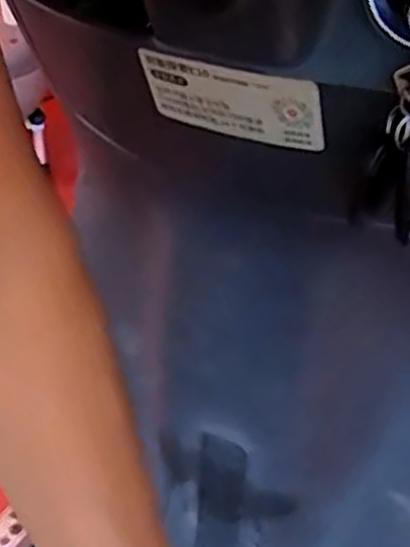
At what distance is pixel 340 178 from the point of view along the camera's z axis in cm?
35.9

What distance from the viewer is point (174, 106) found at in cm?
38.7

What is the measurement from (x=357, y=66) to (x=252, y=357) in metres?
0.222

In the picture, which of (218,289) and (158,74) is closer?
(158,74)

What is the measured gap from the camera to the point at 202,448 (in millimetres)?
535

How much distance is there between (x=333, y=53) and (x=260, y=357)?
0.221 m

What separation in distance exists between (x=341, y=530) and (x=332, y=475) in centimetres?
7.4

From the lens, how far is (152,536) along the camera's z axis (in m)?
0.277

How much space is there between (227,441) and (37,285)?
0.899 feet

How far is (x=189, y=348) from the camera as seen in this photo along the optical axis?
0.505m

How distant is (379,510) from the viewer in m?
0.538

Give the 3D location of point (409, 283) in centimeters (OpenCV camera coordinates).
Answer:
(13.4, 0.7, 48.0)

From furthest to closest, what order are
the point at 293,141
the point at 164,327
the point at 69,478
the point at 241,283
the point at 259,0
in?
1. the point at 164,327
2. the point at 241,283
3. the point at 293,141
4. the point at 259,0
5. the point at 69,478

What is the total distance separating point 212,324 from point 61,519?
0.753ft

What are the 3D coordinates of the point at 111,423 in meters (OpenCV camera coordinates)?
(-0.034, 0.055, 0.283)

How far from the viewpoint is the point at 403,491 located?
52.9cm

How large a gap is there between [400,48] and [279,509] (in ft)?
1.128

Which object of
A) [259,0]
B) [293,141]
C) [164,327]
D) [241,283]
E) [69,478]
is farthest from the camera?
[164,327]

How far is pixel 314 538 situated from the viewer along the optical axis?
21.41 inches

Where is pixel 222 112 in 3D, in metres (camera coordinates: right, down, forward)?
(0.009, -0.080, 0.370)

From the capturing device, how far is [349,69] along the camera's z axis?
12.56 inches

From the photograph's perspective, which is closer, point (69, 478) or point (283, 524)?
point (69, 478)

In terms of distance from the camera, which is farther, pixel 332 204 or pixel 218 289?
pixel 218 289
